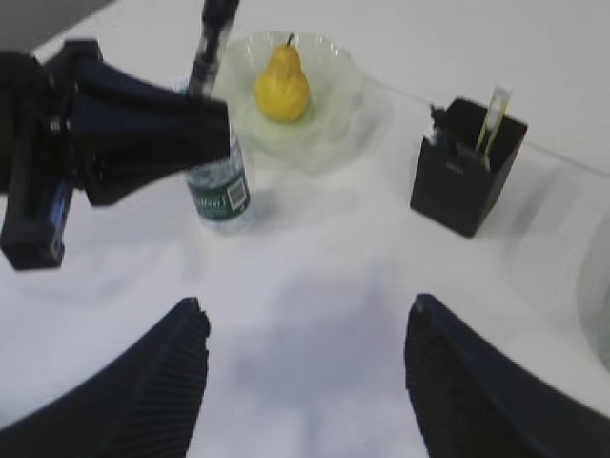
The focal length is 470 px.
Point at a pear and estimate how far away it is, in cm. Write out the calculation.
Pixel: (283, 84)
Edges: (271, 57), (292, 123)
Span in pixels = sqrt((292 - 271)^2 + (123 - 57)^2) = 69 px
True span: about 8.4 cm
Depth = focal length * true span / span in pixels = 470 * 8.4 / 69 = 57.2 cm
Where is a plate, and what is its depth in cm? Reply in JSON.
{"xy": [348, 114], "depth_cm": 62.4}
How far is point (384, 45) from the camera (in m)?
0.720
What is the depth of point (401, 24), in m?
0.749
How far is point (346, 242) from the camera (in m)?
0.505
